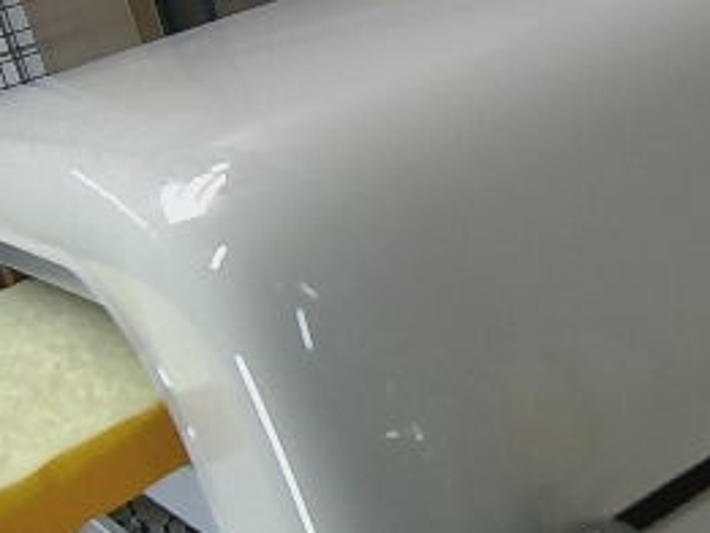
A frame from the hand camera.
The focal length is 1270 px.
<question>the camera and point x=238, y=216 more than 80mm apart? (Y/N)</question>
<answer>Y.</answer>
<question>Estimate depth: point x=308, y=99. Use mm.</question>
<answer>It's 189mm away.</answer>
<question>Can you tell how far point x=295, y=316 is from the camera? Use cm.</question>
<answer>Roughly 16.4cm from the viewpoint.</answer>
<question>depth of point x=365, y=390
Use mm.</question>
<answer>Close to 162mm.</answer>
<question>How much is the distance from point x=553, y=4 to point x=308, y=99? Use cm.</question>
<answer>They're about 4.8cm apart.</answer>
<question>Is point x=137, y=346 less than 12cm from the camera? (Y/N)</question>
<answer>N.</answer>
